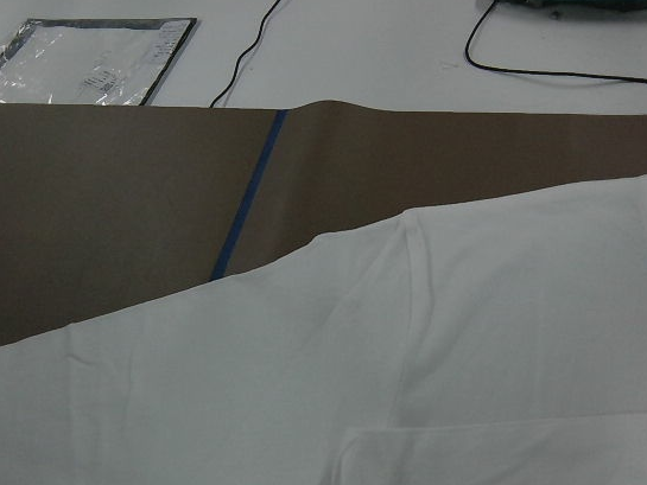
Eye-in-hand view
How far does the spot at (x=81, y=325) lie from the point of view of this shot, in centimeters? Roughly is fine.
approximately 42 centimeters
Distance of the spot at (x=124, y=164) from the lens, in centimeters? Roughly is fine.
approximately 51 centimeters
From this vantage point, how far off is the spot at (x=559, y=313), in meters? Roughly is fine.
approximately 0.34 meters
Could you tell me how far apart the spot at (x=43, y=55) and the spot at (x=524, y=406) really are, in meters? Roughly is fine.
approximately 0.85 meters
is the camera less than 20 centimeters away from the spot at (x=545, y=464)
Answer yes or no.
no
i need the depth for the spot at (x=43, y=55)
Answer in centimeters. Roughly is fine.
approximately 84 centimeters
